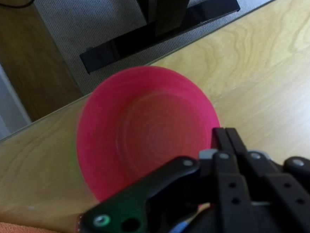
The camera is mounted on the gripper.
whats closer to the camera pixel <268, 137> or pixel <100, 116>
pixel <100, 116>
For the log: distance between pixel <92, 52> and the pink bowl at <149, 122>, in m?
around 0.797 m
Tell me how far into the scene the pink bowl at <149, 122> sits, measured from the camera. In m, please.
around 0.198 m
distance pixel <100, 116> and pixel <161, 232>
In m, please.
around 0.104 m
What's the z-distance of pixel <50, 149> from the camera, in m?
around 0.283 m
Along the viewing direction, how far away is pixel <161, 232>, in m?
around 0.105 m
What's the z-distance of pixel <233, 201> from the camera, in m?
around 0.086 m
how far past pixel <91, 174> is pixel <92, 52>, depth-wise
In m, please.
around 0.748 m
